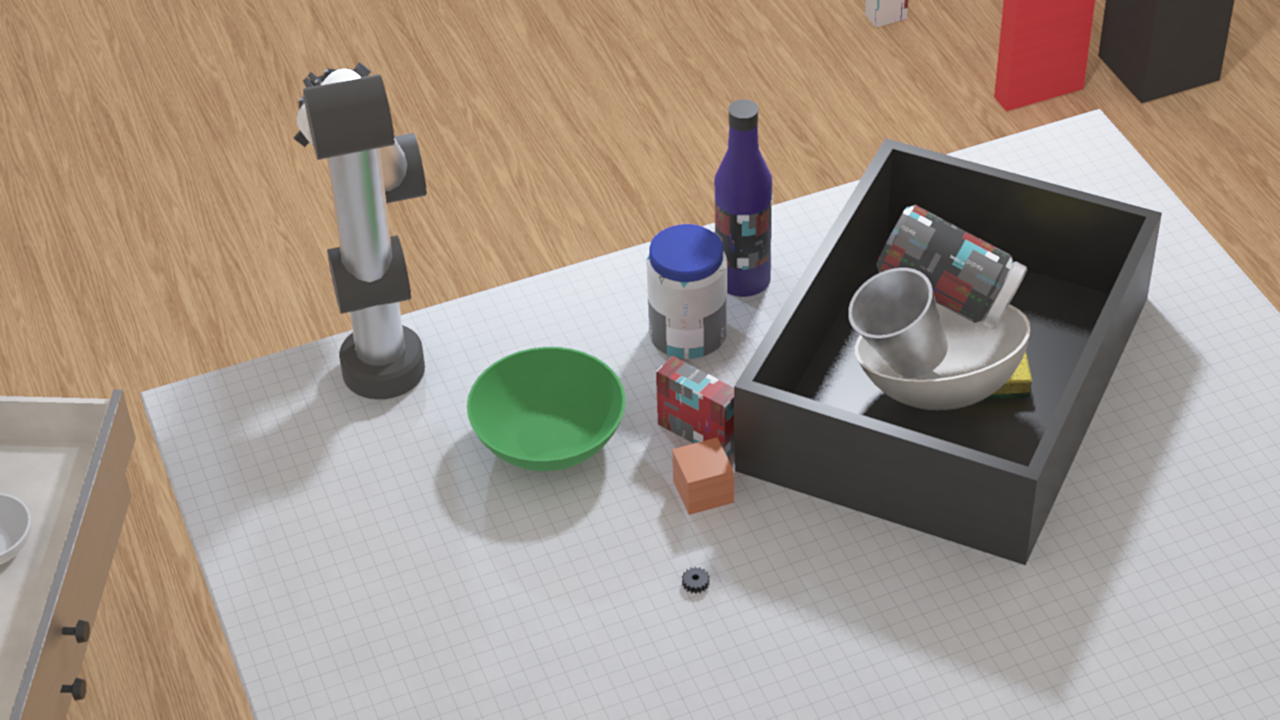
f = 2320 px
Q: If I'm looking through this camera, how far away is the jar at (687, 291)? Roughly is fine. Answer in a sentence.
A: The range from the camera to the jar at (687, 291) is 2.3 m.
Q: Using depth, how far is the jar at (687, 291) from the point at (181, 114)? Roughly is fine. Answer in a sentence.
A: The 3D distance between the jar at (687, 291) and the point at (181, 114) comes to 1.9 m.
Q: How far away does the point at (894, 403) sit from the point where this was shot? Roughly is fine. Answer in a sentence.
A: Along the camera's viewing axis, the point at (894, 403) is 2.3 m out.
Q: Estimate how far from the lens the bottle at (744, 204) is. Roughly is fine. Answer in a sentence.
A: By my estimate, the bottle at (744, 204) is 2.4 m from the camera.
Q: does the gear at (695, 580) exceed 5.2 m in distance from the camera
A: No.
